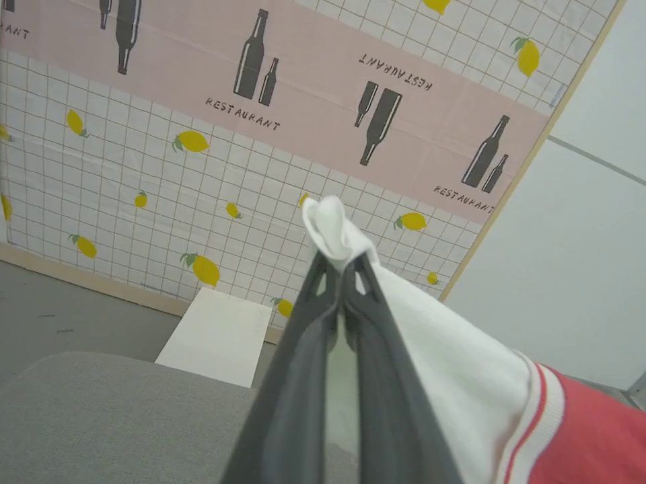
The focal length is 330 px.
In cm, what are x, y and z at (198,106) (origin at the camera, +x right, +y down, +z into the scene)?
(-28.3, -31.0, 73.1)

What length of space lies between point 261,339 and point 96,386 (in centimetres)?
46.7

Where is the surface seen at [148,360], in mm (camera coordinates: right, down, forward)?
(-458, 311, 867)

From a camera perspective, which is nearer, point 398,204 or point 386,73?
point 386,73

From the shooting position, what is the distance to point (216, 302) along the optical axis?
94.0 cm

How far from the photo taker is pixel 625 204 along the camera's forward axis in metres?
1.027

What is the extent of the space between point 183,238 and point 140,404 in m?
0.532

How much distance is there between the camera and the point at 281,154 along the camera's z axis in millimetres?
782

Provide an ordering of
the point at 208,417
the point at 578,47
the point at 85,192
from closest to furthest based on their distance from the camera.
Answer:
1. the point at 208,417
2. the point at 578,47
3. the point at 85,192

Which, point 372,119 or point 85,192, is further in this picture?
point 85,192

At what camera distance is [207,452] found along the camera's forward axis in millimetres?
404

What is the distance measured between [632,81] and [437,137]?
2.117 feet

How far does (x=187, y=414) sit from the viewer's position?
439 mm

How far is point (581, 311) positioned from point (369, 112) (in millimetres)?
1166

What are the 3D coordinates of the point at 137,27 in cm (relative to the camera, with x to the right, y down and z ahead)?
(-38.9, -45.0, 65.8)

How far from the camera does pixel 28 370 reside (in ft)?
1.402

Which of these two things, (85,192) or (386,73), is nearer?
(386,73)

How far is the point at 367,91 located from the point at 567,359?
1.402m

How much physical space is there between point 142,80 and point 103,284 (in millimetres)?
603

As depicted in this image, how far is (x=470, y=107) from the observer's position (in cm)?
73.2

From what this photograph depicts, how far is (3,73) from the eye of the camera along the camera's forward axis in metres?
0.698

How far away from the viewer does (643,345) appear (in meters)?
1.315

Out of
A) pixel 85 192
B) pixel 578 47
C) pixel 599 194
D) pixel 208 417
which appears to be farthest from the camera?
pixel 599 194
